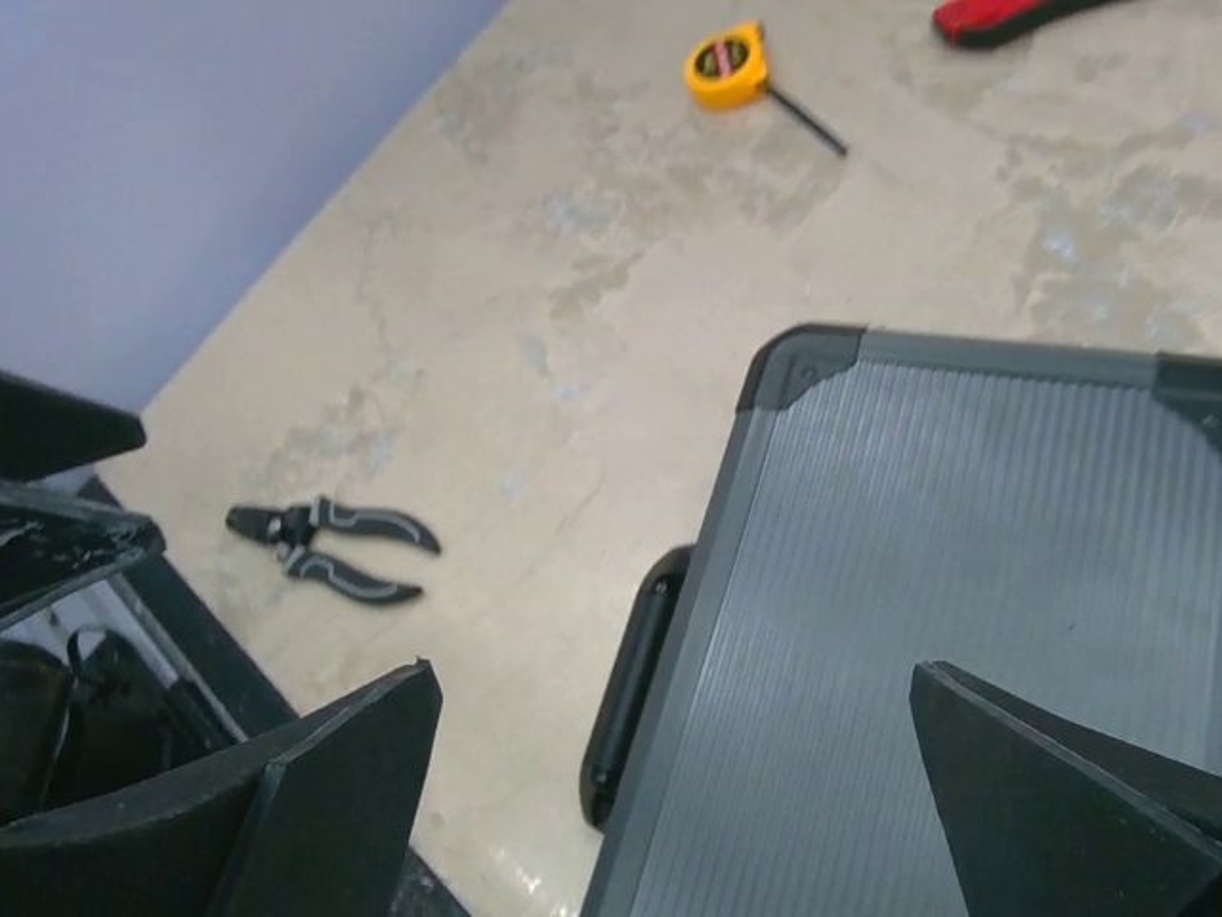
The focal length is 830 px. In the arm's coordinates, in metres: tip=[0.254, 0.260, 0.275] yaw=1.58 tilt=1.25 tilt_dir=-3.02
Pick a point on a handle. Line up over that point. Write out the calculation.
Handle: at (310, 564)
Where the gripper would land: (831, 787)
Offset right in the image ≈ -0.327 m
Offset up in the image ≈ 0.157 m
Image right, in the arm's axes = (cos(yaw), sin(yaw)) = (cos(1.58), sin(1.58)) = (-0.009, 1.000)
Image up, in the arm's axes = (-sin(yaw), cos(yaw)) = (-1.000, -0.009)
Move = offset right × image right + offset up × image up = -0.327 × (-0.009, 1.000) + 0.157 × (-1.000, -0.009) = (-0.154, -0.328) m
Target = tip + move = (0.254, 0.260) + (-0.154, -0.328) = (0.100, -0.068) m
Distance to move = √((-0.154)² + (-0.328)²) = 0.362 m
Lined up to begin with (within 0.02 m)? 0.362 ≥ 0.02, so no
